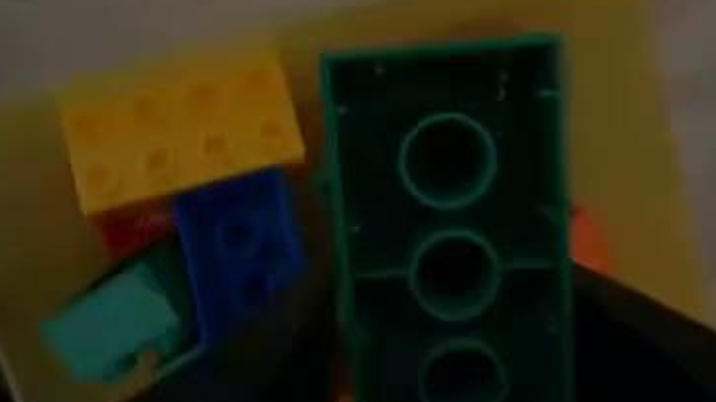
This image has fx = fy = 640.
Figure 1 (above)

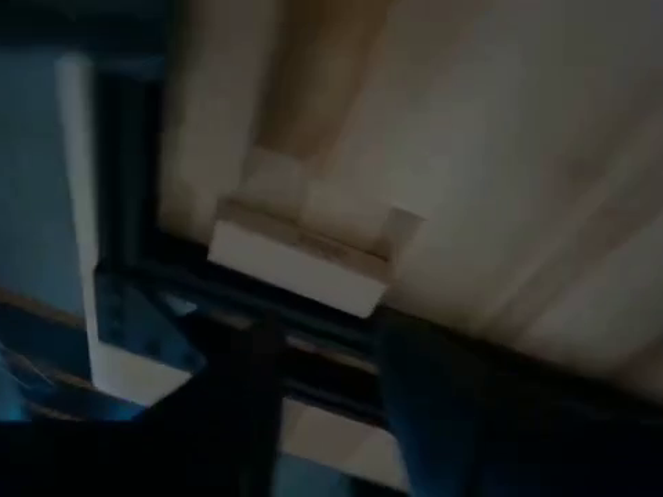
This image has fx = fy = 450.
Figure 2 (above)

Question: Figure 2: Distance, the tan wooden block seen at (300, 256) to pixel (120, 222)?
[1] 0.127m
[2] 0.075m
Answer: 2

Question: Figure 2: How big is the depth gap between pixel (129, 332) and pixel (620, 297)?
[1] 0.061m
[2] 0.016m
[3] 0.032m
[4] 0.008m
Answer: 3

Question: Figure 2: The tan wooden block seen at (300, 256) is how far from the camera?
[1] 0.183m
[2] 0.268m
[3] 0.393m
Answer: 1

